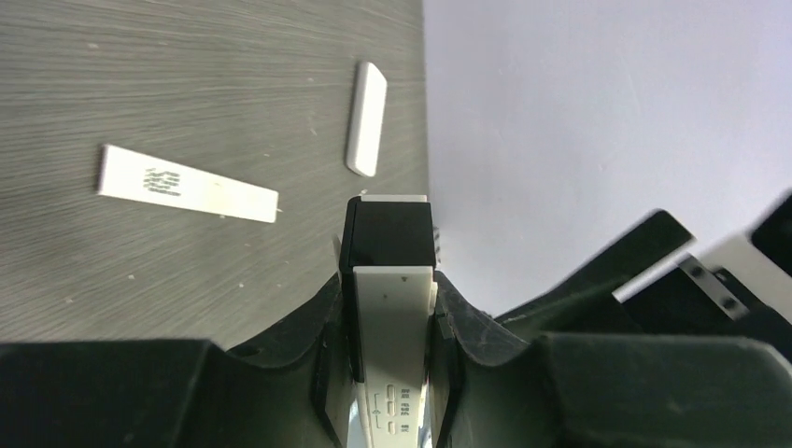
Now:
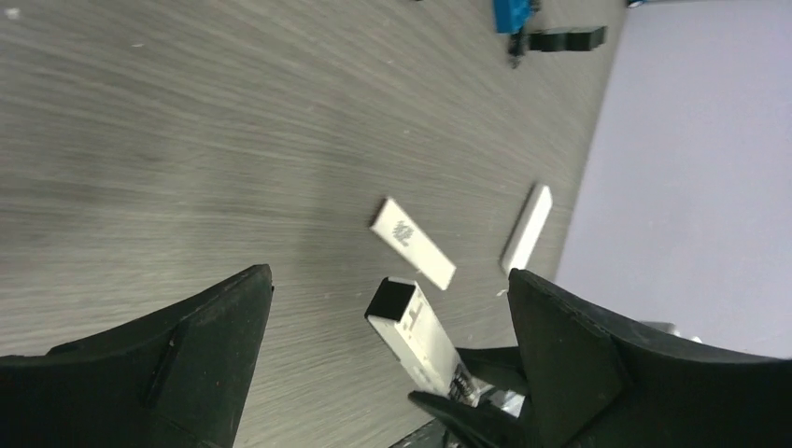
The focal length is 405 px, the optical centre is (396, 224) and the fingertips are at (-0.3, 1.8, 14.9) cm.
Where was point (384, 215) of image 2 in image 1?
[111, 169]
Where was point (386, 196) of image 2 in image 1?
[103, 145]
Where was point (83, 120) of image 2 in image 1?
out of view
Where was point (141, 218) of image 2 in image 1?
out of view
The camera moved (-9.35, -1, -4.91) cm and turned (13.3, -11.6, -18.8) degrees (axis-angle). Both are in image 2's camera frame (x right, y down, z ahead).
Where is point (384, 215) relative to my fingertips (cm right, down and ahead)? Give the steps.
In image 1: (111, 169)
Lens distortion: small
Without the rotation = (111, 169) rotated by (-13.3, 11.6, 18.8) degrees = (237, 197)
Parallax in x = 237 - 384 = -147 px
Pixels from centre = 237 - 396 = -159 px
Depth = (focal length · move right - pixels from centre · move ahead) / parallax = (405 · (-9.35) - (-159) · (-4.91)) / (-147) = (-3786.75 - 780.69) / (-147) = -4567.44 / (-147) = 31.1 cm
Right of the camera = (x - centre x) · depth / focal length = (384 - 396) · 31.1 / 405 = -0.9 cm
Down from the camera = (y - centre y) · depth / focal length = (215 - 224) · 31.1 / 405 = -0.7 cm
Offset = (right, down, depth) - fingertips = (-0.9, -0.7, 31.1) - (-0.3, 1.8, 14.9) = (-0.6, -2.5, 16.2) cm
Would closing now pinch that exact spot? no
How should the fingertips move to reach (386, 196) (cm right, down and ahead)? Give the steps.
In image 1: (103, 145)
Lens distortion: small
Without the rotation = (103, 145) rotated by (-13.3, 11.6, 18.8) degrees = (240, 177)
Parallax in x = 240 - 386 = -146 px
Pixels from centre = 240 - 396 = -156 px
Depth = (focal length · move right - pixels from centre · move ahead) / parallax = (405 · (-9.35) - (-156) · (-4.91)) / (-146) = (-3786.75 - 765.96) / (-146) = -4552.71 / (-146) = 31.2 cm
Right of the camera = (x - centre x) · depth / focal length = (386 - 396) · 31.2 / 405 = -0.8 cm
Down from the camera = (y - centre y) · depth / focal length = (196 - 224) · 31.2 / 405 = -2.2 cm
Offset = (right, down, depth) - fingertips = (-0.8, -2.2, 31.2) - (-0.3, 1.8, 14.9) = (-0.5, -4.0, 16.3) cm
Would closing now pinch that exact spot? no
